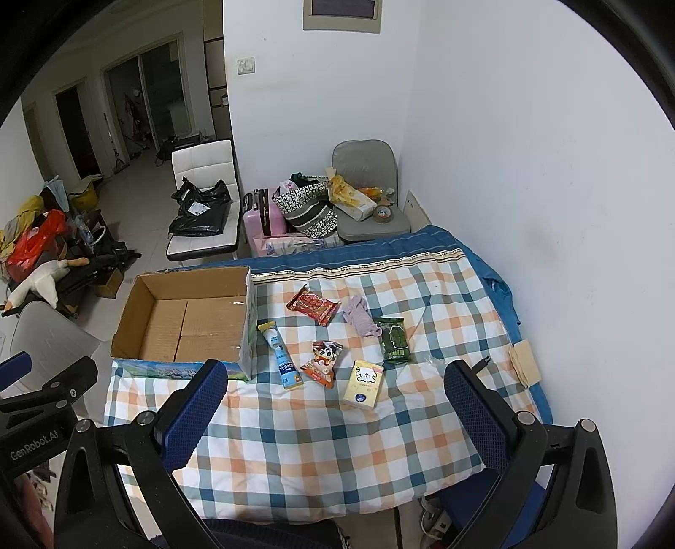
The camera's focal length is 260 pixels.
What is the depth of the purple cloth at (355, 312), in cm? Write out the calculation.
True size ≈ 10.7 cm
Edge pixels: (349, 299), (367, 336)
Apparent size = √((367 - 349)² + (336 - 299)²) = 41 px
Distance = focal length · true size / apparent size = 260 · 10.7 / 41 = 67.9 cm
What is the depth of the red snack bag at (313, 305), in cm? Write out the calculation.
True size ≈ 11.8 cm
Edge pixels: (293, 295), (333, 316)
Apparent size = √((333 - 293)² + (316 - 295)²) = 45 px
Distance = focal length · true size / apparent size = 260 · 11.8 / 45 = 68.2 cm
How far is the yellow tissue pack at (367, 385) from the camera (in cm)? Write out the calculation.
True size ≈ 7.0 cm
Edge pixels: (348, 380), (380, 390)
Apparent size = √((380 - 348)² + (390 - 380)²) = 34 px
Distance = focal length · true size / apparent size = 260 · 7.0 / 34 = 53.5 cm
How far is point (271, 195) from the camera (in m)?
1.458
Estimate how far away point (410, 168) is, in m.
1.356
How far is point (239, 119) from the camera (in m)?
1.169
